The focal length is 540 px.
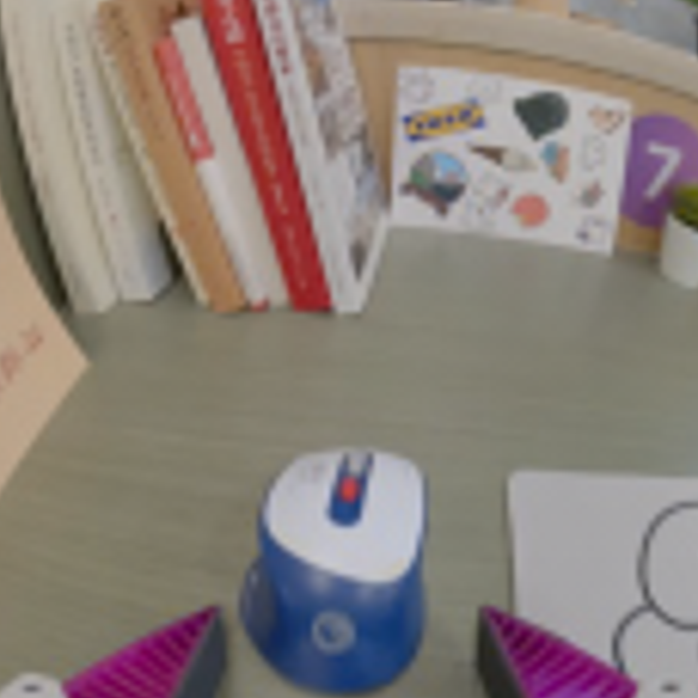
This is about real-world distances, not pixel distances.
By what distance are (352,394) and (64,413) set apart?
0.175 meters

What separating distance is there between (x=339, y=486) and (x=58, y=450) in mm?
174

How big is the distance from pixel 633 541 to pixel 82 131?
0.401 metres

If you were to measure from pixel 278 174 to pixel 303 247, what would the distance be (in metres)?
0.051

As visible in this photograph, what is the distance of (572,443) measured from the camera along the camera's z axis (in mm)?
271

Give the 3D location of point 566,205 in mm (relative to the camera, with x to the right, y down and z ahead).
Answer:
(195, -134, 447)

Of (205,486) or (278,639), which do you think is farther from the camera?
(205,486)

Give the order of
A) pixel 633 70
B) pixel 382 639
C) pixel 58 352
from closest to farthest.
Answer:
pixel 382 639 < pixel 58 352 < pixel 633 70

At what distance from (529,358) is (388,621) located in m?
0.213

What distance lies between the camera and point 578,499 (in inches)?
9.46

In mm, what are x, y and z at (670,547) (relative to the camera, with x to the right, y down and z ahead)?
(158, 92, 213)

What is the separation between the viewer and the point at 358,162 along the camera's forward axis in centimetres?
39.3

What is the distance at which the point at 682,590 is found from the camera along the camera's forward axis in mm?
193

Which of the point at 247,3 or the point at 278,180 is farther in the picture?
the point at 278,180

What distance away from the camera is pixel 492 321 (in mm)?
363

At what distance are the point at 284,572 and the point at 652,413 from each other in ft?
0.797

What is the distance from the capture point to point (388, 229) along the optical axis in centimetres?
47.7

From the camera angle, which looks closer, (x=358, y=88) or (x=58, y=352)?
(x=58, y=352)

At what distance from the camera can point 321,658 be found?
0.164m

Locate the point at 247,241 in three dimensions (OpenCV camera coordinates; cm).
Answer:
(-6.5, -7.1, 34.2)

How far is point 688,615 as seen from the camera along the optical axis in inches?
7.20

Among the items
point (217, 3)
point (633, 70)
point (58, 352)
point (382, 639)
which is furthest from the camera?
point (633, 70)

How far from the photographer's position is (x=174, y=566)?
8.41 inches
